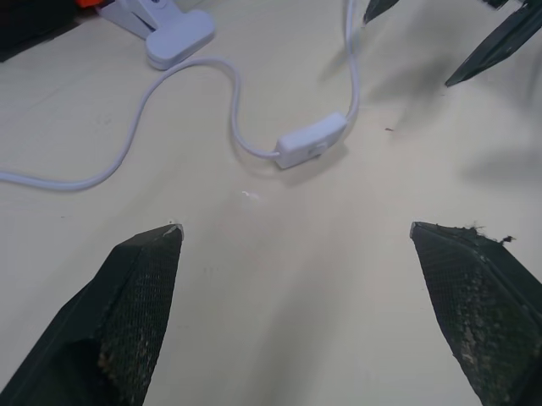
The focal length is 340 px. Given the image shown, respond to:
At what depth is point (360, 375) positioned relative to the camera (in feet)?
0.566

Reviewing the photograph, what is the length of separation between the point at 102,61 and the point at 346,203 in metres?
0.236

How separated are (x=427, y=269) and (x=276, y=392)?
0.369 feet

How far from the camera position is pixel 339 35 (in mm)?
316

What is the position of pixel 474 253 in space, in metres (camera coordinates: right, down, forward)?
(0.045, 0.011, 0.073)

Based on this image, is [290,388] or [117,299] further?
[290,388]

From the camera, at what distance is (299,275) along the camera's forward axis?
0.663 feet

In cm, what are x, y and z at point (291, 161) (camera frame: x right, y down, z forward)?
(1.5, -3.0, 23.6)

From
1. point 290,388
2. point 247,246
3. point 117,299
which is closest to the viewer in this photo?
point 117,299

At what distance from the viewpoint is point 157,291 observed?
8.0cm

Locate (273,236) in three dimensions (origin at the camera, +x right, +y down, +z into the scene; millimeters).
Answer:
(2, 21, 215)

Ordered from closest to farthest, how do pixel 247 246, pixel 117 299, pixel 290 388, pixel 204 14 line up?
pixel 117 299
pixel 290 388
pixel 247 246
pixel 204 14

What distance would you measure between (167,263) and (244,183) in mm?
146

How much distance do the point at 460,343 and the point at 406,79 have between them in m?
0.274

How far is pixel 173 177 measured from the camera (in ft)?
0.752

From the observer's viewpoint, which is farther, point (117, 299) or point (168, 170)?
point (168, 170)

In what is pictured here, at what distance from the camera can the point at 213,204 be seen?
0.222m

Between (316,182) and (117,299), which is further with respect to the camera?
(316,182)

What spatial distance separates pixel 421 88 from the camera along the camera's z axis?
293mm

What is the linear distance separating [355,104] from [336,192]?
0.089 metres

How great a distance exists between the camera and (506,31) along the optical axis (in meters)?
0.196

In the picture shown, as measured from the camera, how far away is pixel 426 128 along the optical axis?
0.891 feet

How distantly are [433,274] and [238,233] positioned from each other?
0.140 metres
